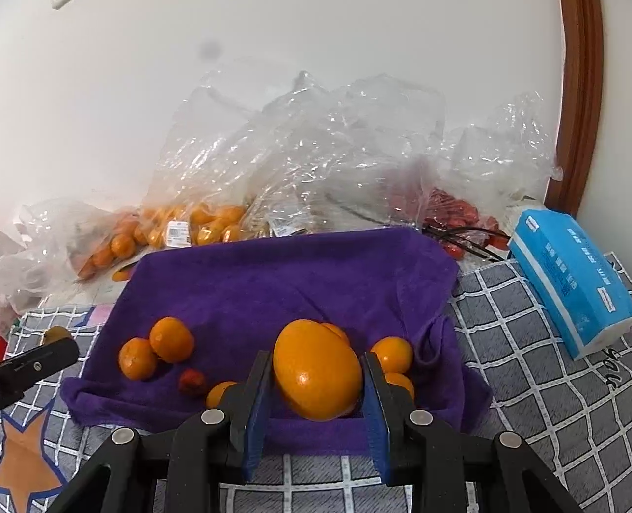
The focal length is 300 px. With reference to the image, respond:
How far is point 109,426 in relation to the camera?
0.665 feet

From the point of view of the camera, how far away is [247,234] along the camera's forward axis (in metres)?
0.365

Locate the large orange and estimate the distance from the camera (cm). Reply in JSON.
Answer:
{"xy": [317, 375], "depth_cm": 9.5}

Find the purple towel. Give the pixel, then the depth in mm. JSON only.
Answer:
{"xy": [292, 283], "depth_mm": 320}

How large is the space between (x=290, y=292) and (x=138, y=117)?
37.0cm

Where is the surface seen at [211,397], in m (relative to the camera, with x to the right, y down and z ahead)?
(-0.079, 0.104, 0.199)

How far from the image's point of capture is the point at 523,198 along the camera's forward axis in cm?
38.1

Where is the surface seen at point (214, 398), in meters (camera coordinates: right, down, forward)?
(-0.075, 0.103, 0.196)

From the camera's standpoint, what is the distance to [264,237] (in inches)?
13.98

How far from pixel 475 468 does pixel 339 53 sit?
0.440 m

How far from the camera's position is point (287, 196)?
343 millimetres

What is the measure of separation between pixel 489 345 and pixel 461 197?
0.211 m

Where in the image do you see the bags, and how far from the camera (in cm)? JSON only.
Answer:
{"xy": [321, 156], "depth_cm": 30.9}

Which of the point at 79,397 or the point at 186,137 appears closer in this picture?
the point at 79,397

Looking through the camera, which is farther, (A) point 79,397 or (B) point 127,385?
(B) point 127,385

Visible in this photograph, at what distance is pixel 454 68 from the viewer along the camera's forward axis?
0.345m

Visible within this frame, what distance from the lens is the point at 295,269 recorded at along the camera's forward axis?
33.3 centimetres

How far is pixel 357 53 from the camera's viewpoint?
1.128ft

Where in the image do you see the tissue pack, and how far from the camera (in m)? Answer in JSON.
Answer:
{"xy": [572, 283], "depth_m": 0.197}

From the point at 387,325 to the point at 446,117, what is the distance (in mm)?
329

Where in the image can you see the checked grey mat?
[572, 421]

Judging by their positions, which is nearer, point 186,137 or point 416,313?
point 416,313
